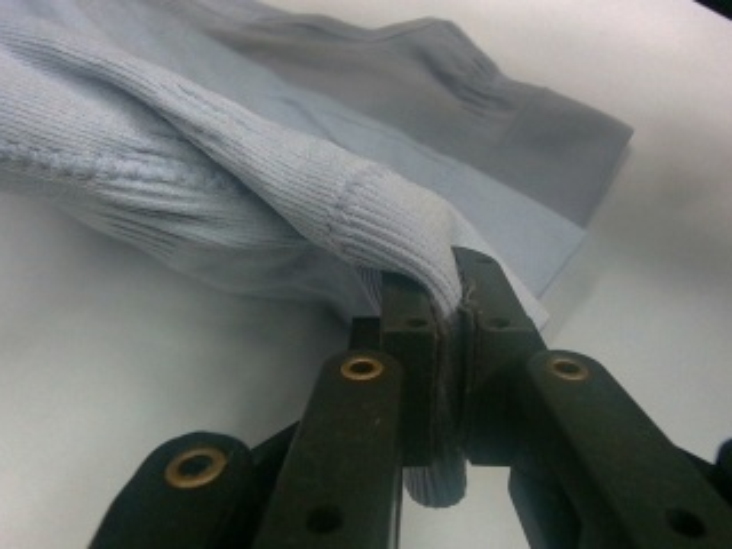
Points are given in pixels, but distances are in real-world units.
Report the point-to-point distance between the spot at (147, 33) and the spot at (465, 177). 7.7 inches.
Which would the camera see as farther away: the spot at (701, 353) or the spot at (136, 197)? The spot at (701, 353).
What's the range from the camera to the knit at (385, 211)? 3.9 inches.
